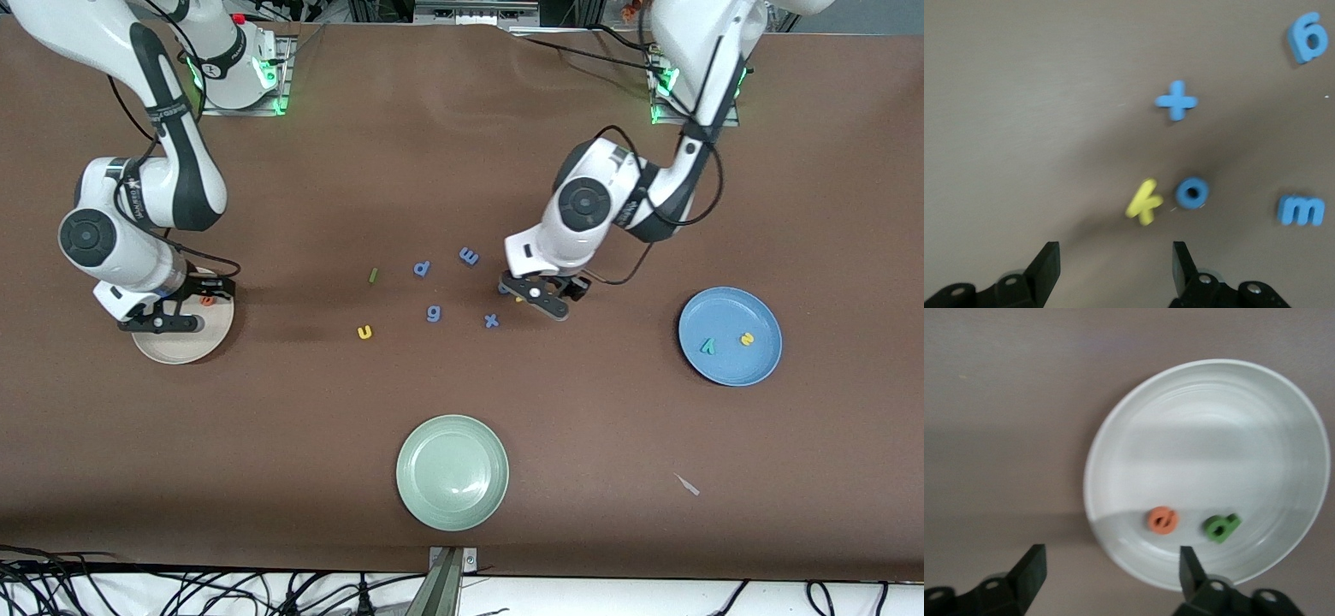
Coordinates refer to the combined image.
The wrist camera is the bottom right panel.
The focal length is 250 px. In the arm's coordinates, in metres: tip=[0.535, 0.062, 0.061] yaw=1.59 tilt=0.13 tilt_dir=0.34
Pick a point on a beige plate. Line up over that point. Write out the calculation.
Beige plate: at (1284, 392)
Spot straight below the gripper: (1115, 517)
Offset right in the image ≈ 0.130 m
Offset up in the image ≈ 0.104 m
Image right, in the arm's axes = (cos(yaw), sin(yaw)) = (cos(1.59), sin(1.59)) = (-0.019, 1.000)
Image up, in the arm's axes = (-sin(yaw), cos(yaw)) = (-1.000, -0.019)
Move = offset right × image right + offset up × image up = 0.130 × (-0.019, 1.000) + 0.104 × (-1.000, -0.019) = (-0.106, 0.128) m
New position = tip + move = (0.535, 0.062) + (-0.106, 0.128) = (0.429, 0.190) m
Length of the move = √((-0.106)² + 0.128²) = 0.166 m
Lined up already (within 0.02 m)? 0.166 ≥ 0.02, so no
